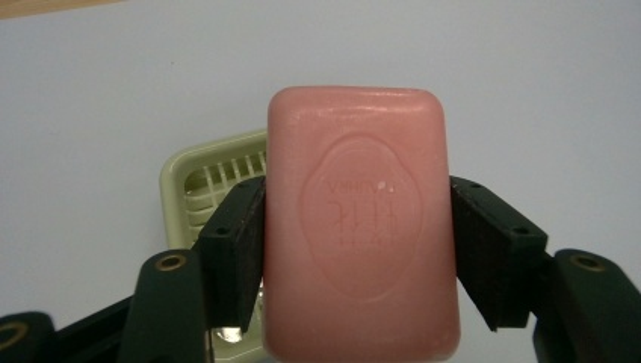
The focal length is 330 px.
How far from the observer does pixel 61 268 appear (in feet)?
0.625

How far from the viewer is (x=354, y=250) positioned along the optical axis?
78 mm

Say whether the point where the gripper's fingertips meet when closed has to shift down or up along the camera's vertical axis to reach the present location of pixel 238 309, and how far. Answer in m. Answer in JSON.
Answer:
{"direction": "down", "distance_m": 0.021}

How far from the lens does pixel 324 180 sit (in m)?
0.080

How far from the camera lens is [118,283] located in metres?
0.189

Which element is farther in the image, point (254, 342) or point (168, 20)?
point (168, 20)

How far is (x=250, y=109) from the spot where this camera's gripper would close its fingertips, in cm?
16.1

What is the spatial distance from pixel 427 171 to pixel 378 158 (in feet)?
0.043

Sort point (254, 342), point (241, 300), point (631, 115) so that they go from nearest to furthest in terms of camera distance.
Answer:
point (241, 300) < point (254, 342) < point (631, 115)

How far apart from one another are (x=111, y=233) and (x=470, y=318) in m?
0.223

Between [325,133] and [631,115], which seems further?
[631,115]

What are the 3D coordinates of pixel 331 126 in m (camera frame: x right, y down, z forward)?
(0.003, -0.014, 0.082)

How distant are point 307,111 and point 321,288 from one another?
0.043m

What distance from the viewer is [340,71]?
0.269m

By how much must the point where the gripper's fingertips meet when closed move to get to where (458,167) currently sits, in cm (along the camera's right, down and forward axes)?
(8.9, -1.7, 12.1)

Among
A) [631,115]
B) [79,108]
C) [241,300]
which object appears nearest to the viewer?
[241,300]

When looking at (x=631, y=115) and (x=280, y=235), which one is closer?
(x=280, y=235)

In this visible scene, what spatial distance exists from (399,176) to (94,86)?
267mm

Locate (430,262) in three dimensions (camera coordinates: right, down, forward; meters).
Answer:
(0.027, 0.020, 0.080)

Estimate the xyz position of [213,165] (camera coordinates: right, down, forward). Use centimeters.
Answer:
(-6.5, -0.9, 20.2)

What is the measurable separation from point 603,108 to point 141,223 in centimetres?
36.0

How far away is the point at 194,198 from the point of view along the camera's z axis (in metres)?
0.197

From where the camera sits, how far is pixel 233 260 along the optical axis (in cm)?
6.7

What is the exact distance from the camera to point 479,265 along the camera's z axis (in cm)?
7.6

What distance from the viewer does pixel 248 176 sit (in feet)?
0.689

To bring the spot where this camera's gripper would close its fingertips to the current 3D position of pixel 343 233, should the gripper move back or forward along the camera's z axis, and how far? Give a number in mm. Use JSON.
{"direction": "back", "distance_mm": 34}

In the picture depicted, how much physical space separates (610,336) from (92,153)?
0.885 feet
